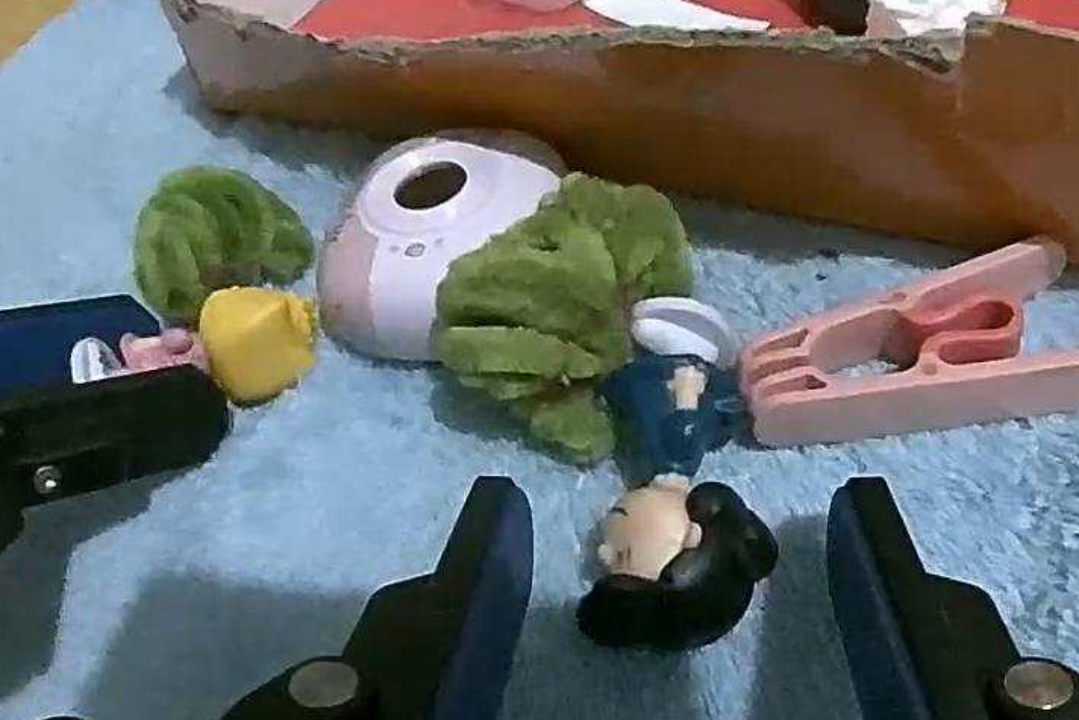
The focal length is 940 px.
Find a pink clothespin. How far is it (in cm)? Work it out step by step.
Location: (953, 329)
Edges: (903, 286), (954, 426)
Size in pixels = √((954 - 903)² + (426 - 286)²) = 149 px
Real size ≈ 2.4 cm
Distance from the camera = focal length × real size / size in pixels = 940 × 2.4 / 149 = 15.1 cm
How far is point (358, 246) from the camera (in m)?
0.158
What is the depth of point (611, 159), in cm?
18.0
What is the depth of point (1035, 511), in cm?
13.0
